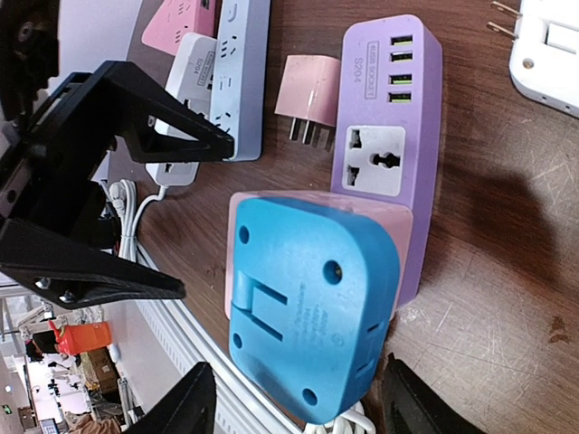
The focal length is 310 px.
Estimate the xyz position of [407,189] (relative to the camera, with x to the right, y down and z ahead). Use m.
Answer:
(0.053, -0.012, 0.136)

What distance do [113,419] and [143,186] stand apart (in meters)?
2.98

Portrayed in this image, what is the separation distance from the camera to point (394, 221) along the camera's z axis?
0.12m

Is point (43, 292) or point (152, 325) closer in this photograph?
point (43, 292)

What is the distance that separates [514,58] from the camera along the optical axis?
0.11 m

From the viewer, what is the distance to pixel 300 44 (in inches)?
8.44

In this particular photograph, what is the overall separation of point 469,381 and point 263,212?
0.15 metres

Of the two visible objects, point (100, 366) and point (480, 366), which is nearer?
point (480, 366)

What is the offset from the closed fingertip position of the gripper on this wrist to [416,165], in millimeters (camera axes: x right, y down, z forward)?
(55, -77, 40)

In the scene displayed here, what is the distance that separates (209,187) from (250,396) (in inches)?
8.79

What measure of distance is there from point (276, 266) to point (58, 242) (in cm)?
8.2

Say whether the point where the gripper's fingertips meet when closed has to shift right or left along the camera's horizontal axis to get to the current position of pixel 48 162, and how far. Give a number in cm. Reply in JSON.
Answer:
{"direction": "left", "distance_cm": 10.9}

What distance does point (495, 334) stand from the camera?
0.431 feet

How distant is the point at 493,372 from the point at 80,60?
2.761 feet

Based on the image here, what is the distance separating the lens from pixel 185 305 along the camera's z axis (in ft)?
1.20

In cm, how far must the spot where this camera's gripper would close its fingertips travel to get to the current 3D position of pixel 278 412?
21.1

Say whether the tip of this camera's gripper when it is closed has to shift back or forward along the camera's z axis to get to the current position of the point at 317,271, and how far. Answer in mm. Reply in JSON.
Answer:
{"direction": "back", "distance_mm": 18}

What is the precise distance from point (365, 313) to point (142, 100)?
0.450ft

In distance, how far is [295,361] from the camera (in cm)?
8.1

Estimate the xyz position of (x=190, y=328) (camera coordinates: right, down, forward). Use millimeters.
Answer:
(-131, 144, 357)

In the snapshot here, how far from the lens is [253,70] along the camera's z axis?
0.23 meters

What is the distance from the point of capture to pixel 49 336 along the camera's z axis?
2.33m

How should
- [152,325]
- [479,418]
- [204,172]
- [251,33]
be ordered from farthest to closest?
1. [152,325]
2. [204,172]
3. [251,33]
4. [479,418]

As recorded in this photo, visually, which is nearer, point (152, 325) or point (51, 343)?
point (152, 325)

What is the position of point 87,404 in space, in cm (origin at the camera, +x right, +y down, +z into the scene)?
(-213.1, 195.8, 224.3)

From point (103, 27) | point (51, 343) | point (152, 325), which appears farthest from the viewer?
point (51, 343)

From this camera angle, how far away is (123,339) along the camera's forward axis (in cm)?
63.6
